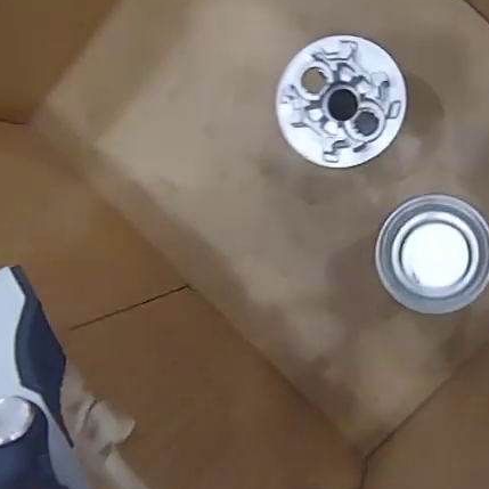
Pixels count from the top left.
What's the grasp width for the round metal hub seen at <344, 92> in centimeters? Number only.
5.9
